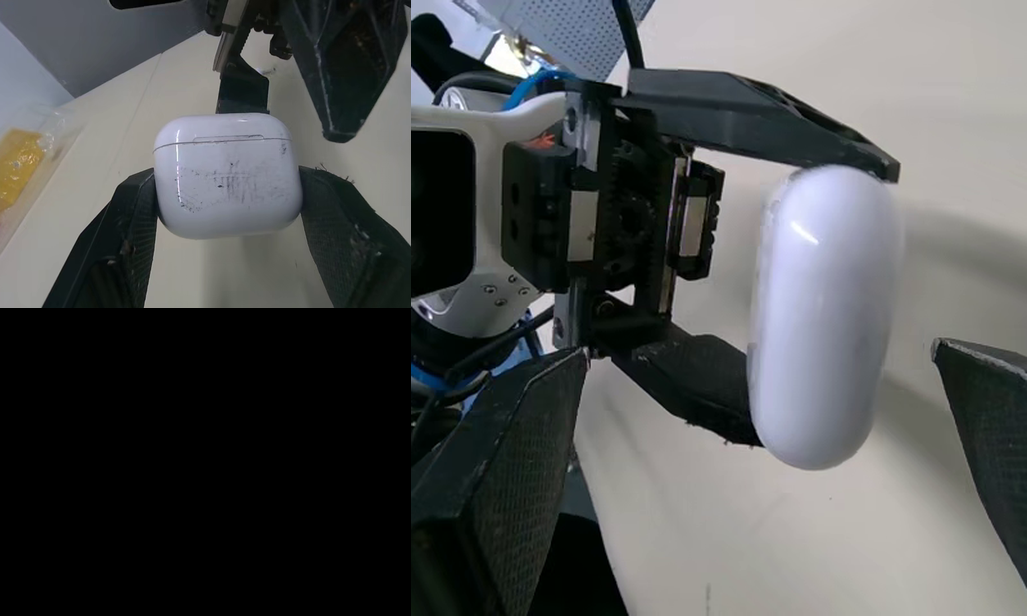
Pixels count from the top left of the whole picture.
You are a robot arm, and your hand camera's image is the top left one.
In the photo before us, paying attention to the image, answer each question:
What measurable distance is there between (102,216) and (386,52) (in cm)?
8.1

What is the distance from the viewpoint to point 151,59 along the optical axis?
613 mm

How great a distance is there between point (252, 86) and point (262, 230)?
0.082 metres

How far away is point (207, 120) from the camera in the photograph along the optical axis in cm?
9.1

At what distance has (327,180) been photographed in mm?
77

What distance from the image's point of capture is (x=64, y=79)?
2.631 feet

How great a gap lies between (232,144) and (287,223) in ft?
0.105

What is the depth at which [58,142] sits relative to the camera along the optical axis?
1.656 ft

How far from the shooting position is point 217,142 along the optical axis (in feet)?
0.283

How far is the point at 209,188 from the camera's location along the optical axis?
0.082 meters

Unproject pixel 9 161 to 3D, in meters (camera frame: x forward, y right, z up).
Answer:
(0.441, -0.331, -0.012)

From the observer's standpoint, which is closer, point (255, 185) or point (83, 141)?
point (255, 185)

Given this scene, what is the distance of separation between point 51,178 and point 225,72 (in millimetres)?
409

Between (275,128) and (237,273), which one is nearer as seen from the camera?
(275,128)

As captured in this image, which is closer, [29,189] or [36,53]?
[29,189]

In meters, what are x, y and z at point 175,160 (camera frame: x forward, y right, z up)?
(0.086, -0.010, -0.002)

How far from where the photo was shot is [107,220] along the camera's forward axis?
67 mm
